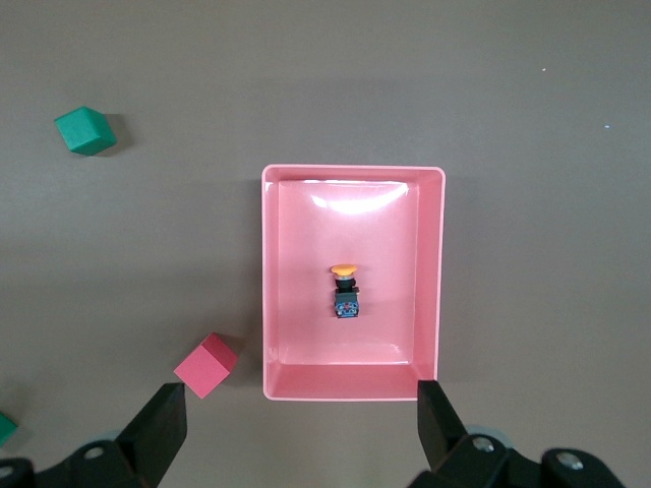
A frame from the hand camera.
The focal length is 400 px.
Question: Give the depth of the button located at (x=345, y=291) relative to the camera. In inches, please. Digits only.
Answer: 23

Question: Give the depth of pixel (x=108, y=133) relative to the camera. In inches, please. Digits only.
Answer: 23

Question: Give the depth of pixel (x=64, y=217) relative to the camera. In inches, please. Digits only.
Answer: 24

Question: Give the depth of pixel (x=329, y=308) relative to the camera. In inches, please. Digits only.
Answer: 25

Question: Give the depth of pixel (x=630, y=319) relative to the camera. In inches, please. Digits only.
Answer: 25

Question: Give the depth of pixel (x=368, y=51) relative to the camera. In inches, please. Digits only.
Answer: 23

